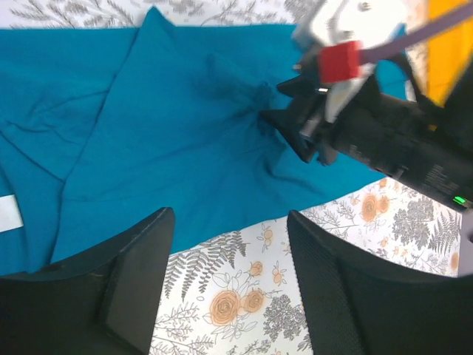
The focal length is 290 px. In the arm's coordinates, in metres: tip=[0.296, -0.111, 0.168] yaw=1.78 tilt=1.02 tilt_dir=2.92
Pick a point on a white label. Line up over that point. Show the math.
White label: at (10, 216)
Spot straight below the gripper: (143, 199)
Offset right in the picture ≈ -0.100 m
Offset up in the picture ≈ -0.009 m
Picture right, in the arm's axes = (cos(yaw), sin(yaw)) = (cos(1.78), sin(1.78)) = (-0.208, 0.978)
Picture up, in the arm's axes = (-sin(yaw), cos(yaw)) = (-0.978, -0.208)
Move = offset right × picture right + offset up × picture up = -0.100 × (-0.208, 0.978) + (-0.009) × (-0.978, -0.208) = (0.030, -0.096) m
Target = tip + move = (0.296, -0.111) + (0.030, -0.096) = (0.326, -0.207) m
Length of the move = √(0.030² + (-0.096)²) = 0.101 m
Lined up to begin with (within 0.02 m)? 0.101 ≥ 0.02, so no
